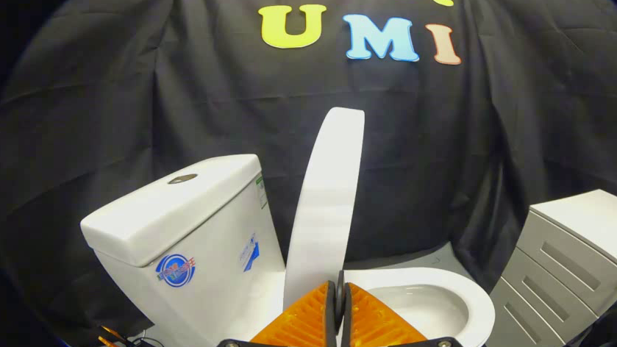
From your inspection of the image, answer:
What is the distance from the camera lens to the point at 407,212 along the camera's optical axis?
1104mm

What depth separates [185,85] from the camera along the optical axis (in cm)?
97.0

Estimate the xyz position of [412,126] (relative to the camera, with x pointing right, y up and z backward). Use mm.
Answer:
(472, 259, -1024)

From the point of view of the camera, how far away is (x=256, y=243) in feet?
1.226

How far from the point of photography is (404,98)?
99.9 centimetres

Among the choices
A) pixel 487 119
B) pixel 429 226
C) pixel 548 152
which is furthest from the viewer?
pixel 429 226

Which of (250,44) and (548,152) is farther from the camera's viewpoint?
(250,44)

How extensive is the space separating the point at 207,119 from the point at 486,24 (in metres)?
1.617

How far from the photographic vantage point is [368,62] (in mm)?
979

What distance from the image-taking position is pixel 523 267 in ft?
1.175

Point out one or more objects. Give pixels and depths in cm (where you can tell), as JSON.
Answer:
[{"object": "grey drawer cabinet", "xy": [571, 263]}, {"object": "cistern", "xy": [190, 226]}, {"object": "toilet lid", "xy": [327, 204]}, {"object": "bowl", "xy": [454, 299], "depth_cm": 37.3}]

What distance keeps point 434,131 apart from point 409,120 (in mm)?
146

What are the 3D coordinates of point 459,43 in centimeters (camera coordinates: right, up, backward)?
(79.3, 85.5, -95.6)

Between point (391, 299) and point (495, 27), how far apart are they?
1551 millimetres

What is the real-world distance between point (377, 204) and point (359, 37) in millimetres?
928

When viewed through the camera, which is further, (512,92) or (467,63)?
(467,63)

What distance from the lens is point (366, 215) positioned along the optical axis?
110.1 cm

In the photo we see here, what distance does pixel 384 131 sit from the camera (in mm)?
1025
